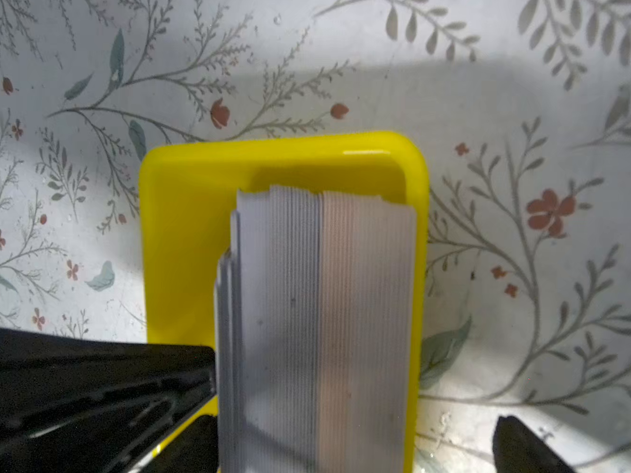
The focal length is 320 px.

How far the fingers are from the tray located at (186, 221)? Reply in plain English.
approx 8.5 cm
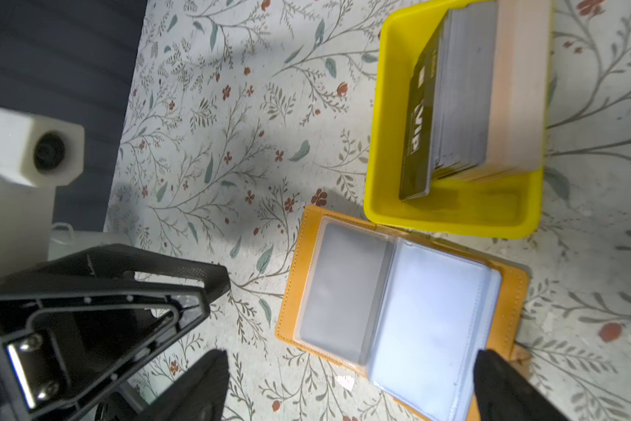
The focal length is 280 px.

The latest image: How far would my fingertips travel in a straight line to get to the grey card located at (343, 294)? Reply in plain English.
Estimated at 12.4 cm.
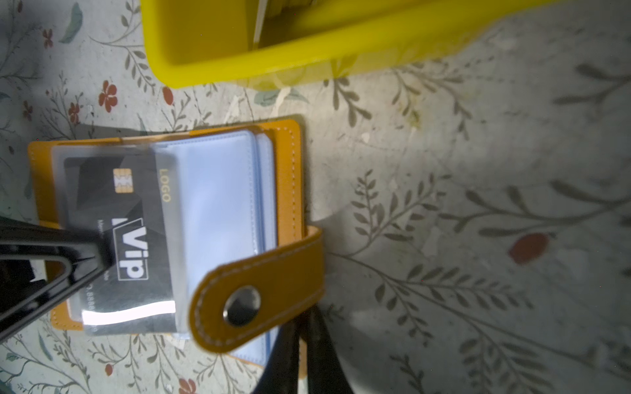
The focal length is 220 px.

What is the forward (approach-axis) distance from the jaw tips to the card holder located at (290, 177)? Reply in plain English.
The card holder located at (290, 177) is 2.0 cm ahead.
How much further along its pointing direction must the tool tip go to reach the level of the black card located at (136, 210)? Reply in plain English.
It's 3.5 cm.
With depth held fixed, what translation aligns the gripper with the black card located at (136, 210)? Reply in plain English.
Roughly 8.4 cm to the left and 2.9 cm up.
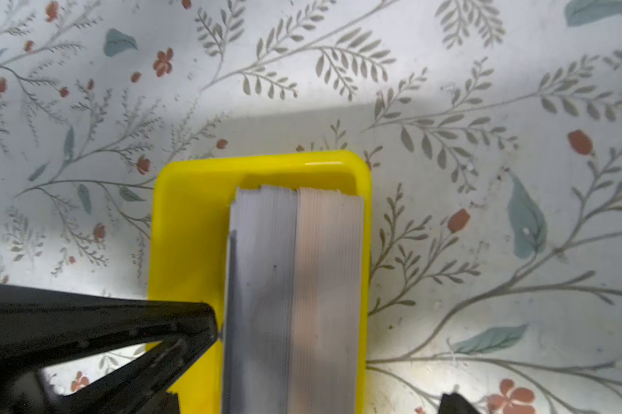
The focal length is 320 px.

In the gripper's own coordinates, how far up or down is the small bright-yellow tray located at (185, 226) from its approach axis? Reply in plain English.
Shift 2.0 cm up to line up.
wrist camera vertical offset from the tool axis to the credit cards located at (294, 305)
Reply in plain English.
1.5 cm up in the tool frame.
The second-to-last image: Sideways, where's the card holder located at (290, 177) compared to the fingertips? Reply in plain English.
Should be 0.5 cm to the left.
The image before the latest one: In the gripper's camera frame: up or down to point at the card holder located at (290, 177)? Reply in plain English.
Up, in its own frame.
